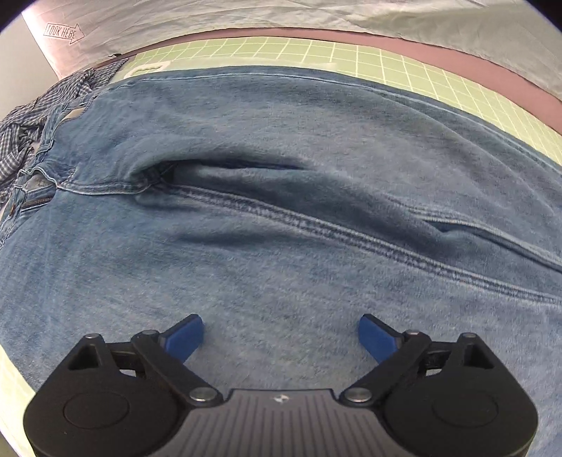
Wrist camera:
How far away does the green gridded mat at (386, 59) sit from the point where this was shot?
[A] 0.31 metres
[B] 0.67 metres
[A]
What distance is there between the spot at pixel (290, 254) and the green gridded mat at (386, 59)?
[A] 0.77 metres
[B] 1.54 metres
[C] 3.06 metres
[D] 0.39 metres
[D]
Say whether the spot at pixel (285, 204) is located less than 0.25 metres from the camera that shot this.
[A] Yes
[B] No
[A]
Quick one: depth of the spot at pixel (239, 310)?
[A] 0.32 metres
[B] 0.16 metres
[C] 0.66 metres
[B]
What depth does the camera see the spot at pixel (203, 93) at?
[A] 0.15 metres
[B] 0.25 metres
[B]
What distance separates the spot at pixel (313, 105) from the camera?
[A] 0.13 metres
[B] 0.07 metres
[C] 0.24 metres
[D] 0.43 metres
[C]
